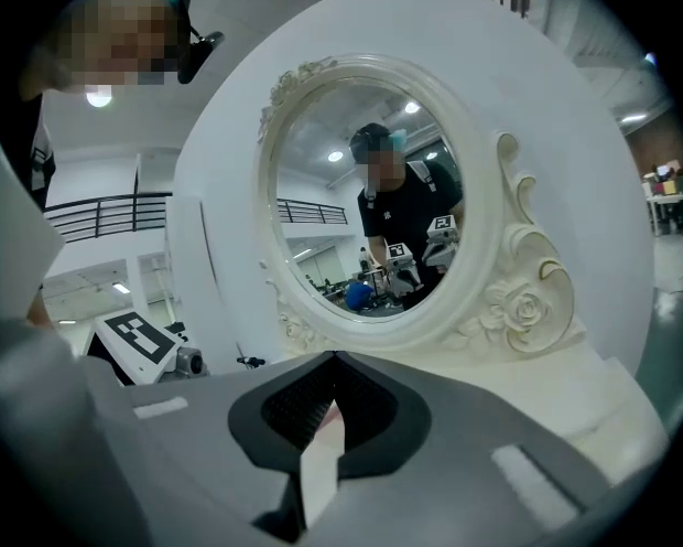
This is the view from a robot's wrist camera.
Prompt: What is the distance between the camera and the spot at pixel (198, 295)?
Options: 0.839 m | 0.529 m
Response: 0.839 m

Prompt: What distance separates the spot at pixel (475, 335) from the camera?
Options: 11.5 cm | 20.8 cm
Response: 20.8 cm

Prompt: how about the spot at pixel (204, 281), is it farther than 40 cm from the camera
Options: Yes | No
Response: Yes

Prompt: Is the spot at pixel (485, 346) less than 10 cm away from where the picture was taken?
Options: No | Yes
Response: No

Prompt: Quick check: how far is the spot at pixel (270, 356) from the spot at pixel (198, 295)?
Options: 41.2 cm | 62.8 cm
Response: 62.8 cm

